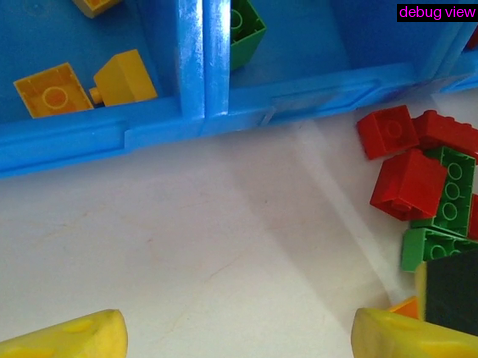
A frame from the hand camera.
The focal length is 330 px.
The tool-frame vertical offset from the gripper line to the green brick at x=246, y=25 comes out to 8.2 centimeters up.
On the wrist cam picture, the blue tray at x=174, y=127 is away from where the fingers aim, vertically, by 3.2 centimeters up.
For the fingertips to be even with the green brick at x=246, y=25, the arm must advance 17.1 centimeters.
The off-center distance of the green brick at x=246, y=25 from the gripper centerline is 0.5 centimeters right.
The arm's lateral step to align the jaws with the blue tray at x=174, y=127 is 3.3 centimeters left.
